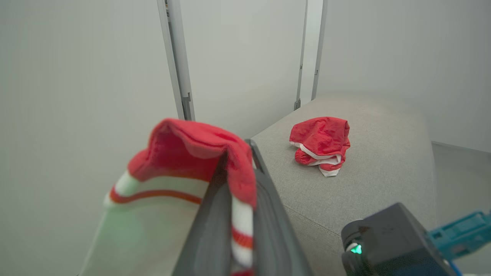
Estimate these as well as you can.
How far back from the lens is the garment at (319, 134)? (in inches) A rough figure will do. Around 19 in.
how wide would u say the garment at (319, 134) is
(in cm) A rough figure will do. Around 14 cm.
